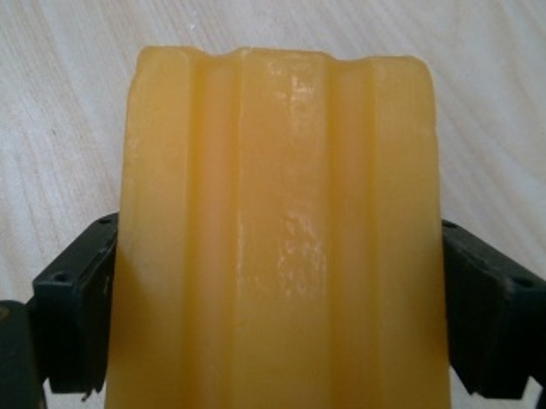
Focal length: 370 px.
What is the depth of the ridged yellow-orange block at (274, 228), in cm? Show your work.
True size ≈ 6.9 cm
Edges: (120, 228), (439, 228)
Size in pixels = 439 − 120 = 319 px
Distance from the camera = focal length × true size / size in pixels = 370 × 6.9 / 319 = 8.0 cm
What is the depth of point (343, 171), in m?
0.08
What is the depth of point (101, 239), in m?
0.08
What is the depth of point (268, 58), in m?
0.08
